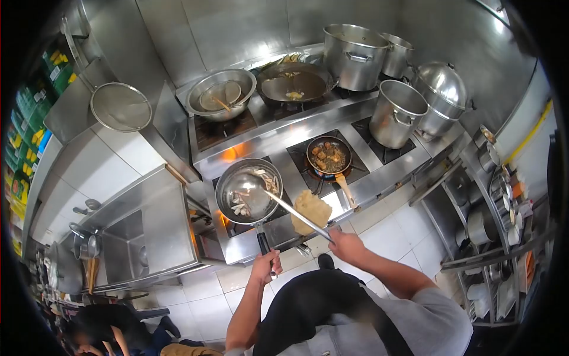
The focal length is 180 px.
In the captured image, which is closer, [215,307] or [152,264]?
[152,264]

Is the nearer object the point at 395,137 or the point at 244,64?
the point at 395,137

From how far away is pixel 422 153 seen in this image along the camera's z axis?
3.194 feet

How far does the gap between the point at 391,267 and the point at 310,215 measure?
394 millimetres

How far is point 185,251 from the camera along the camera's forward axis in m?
0.62

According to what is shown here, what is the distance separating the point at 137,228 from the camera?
1156mm

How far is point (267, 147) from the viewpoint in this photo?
100.3cm

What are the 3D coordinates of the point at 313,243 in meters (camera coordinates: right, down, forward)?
(0.240, 0.548, 1.416)

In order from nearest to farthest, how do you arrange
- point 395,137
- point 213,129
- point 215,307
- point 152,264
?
point 152,264 → point 395,137 → point 213,129 → point 215,307

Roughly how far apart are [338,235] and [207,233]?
1152mm

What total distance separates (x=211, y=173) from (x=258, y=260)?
51.8cm

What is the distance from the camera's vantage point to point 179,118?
80.9 centimetres

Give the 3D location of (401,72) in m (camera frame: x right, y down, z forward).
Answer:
(0.826, -0.731, 0.930)

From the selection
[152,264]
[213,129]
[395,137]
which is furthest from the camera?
[213,129]

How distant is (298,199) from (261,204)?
0.519 ft

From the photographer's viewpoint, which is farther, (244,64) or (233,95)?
(244,64)

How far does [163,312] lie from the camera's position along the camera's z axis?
1096 millimetres

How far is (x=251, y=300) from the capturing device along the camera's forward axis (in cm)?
42.1

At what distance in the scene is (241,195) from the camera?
0.78m

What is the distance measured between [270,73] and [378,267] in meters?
1.06

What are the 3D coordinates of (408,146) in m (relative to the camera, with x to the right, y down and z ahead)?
(0.694, -0.168, 0.842)

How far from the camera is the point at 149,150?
0.56 meters

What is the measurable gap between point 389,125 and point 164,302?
2275mm
